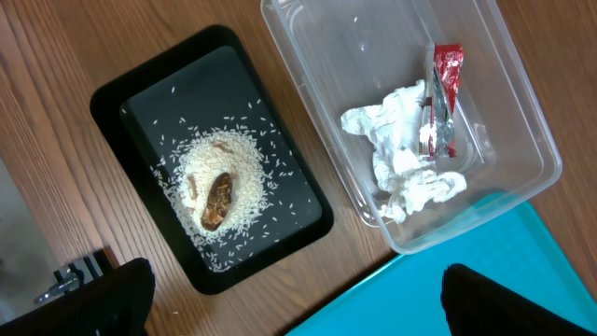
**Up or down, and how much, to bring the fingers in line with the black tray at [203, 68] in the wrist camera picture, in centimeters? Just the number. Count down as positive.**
-2

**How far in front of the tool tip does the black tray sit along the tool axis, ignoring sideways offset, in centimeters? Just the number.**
31

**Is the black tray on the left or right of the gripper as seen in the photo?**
left

